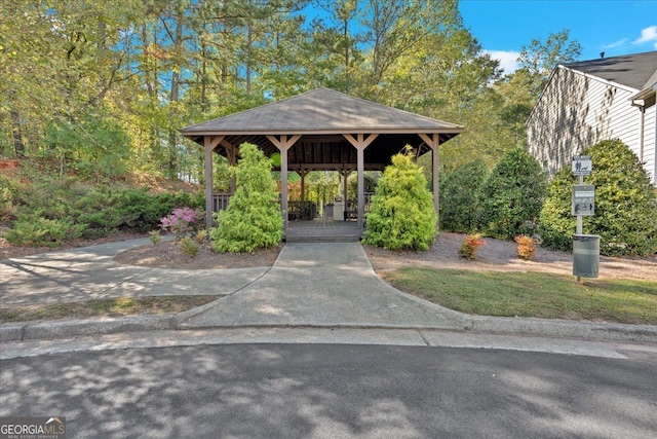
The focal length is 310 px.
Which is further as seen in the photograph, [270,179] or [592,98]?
[592,98]

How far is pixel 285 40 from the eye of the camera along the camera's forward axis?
17453 millimetres

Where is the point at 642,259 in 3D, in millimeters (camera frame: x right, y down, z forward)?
(6905, 882, 6879)

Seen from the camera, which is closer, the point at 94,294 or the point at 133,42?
the point at 94,294

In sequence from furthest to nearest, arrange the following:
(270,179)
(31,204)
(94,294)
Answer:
(31,204) → (270,179) → (94,294)

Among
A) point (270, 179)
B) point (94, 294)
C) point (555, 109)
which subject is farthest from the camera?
point (555, 109)

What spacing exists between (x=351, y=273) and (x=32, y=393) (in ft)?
13.2

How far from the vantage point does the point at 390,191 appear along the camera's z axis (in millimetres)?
7301

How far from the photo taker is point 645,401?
219cm

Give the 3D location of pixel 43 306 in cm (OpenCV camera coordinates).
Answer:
(-345, 106, 378)

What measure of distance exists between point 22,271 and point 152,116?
47.3 feet

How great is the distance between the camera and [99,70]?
12023mm

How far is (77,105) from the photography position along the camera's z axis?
5566 mm

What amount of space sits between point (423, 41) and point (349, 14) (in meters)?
4.82

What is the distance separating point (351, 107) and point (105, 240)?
8.39 m

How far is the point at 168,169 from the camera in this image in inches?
773

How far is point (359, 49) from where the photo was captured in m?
18.1

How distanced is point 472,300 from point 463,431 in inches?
93.8

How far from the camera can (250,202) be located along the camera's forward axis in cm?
686

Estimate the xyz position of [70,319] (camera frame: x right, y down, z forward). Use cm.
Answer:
(-283, 109, 342)

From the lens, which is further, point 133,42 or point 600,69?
point 133,42

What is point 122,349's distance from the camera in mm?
2947

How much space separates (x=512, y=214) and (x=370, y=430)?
888cm
